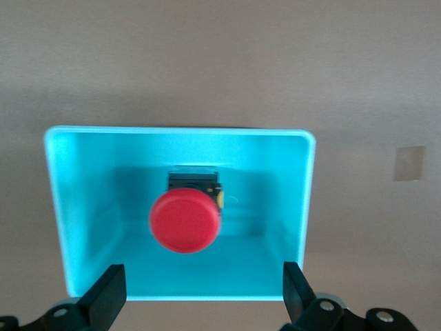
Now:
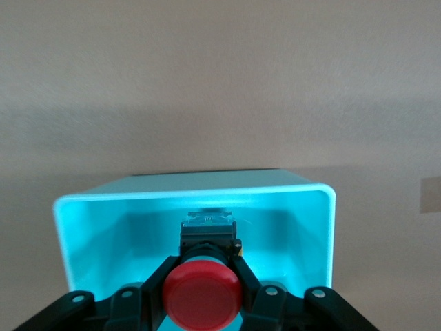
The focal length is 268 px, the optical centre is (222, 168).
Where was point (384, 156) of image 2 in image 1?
[364, 124]
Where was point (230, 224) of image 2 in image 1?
[213, 173]
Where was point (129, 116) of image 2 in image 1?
[122, 69]
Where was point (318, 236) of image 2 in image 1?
[296, 185]
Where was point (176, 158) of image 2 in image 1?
[165, 115]
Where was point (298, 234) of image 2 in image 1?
[279, 191]
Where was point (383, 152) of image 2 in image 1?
[363, 120]
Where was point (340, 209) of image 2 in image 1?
[320, 173]
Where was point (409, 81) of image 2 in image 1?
[390, 53]
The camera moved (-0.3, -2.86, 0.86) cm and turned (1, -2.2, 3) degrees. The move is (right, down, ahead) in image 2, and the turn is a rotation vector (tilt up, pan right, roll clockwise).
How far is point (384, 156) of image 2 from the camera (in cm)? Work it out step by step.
In image 1: (364, 124)
Lens distortion: small
With the camera's turn undone = (364, 124) rotated by (-1, 2.2, -3) degrees = (375, 120)
Disparity in y = 120 − 156 = -36 px
Pixels from centre = 120 − 168 = -48 px
Depth = (focal length × move down − pixels from centre × move ahead) / disparity = (268 × (-2.86) − (-48) × 0.86) / (-36) = (-766.48 − (-41.28)) / (-36) = -725.2 / (-36) = 20.1 cm
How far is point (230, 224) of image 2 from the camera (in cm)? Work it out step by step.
In image 1: (213, 173)
Lens distortion: small
With the camera's turn undone = (213, 173) rotated by (-1, 2.2, -3) degrees = (224, 178)
Disparity in y = 178 − 224 = -46 px
Pixels from centre = 178 − 168 = 10 px
Depth = (focal length × move down − pixels from centre × move ahead) / disparity = (268 × (-2.86) − 10 × 0.86) / (-46) = (-766.48 − 8.6) / (-46) = -775.08 / (-46) = 16.8 cm
